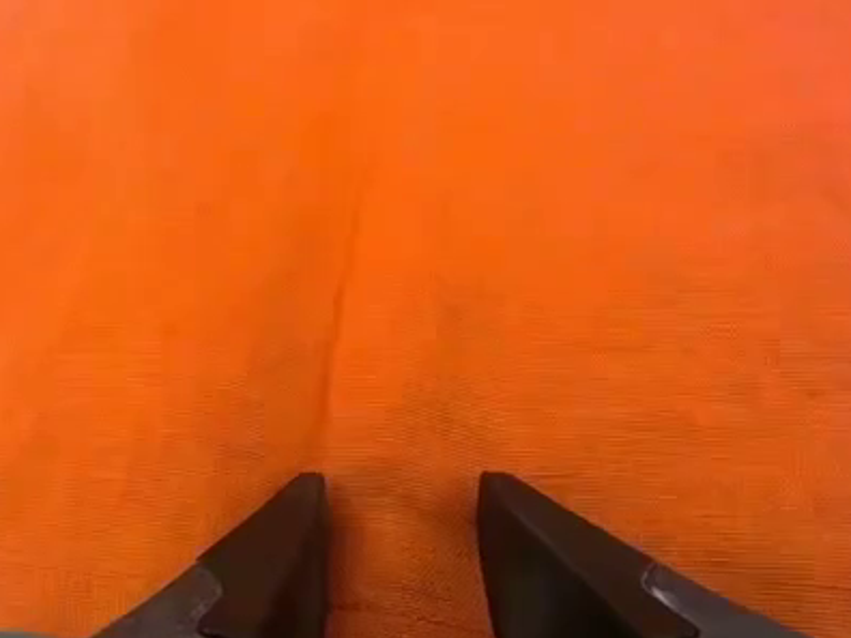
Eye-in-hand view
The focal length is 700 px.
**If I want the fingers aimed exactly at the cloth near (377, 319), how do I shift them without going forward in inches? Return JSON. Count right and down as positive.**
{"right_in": -0.1, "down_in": -1.0}

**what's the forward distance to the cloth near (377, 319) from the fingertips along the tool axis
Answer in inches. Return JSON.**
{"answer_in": 1.0}

